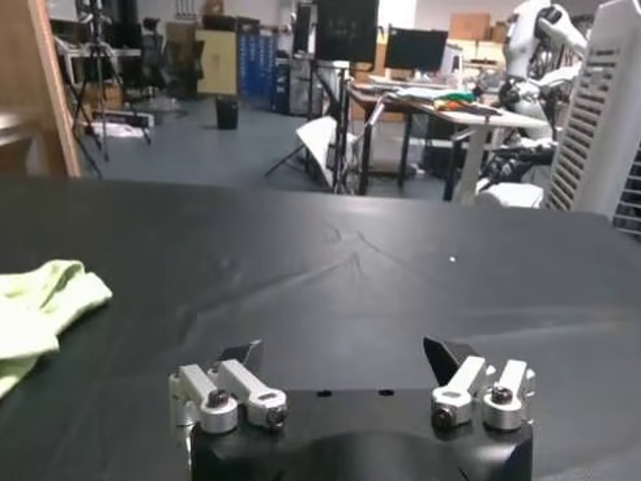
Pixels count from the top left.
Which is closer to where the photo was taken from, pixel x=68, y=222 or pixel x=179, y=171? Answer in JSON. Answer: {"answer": "pixel x=68, y=222"}
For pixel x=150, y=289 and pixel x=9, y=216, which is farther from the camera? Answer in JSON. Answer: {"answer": "pixel x=9, y=216"}
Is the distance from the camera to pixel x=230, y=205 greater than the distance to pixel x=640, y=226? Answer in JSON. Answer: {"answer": false}
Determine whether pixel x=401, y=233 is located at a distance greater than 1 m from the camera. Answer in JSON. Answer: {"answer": false}
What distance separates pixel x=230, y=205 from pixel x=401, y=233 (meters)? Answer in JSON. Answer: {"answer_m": 0.225}
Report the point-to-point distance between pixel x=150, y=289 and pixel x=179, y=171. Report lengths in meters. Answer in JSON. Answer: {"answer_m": 3.252}
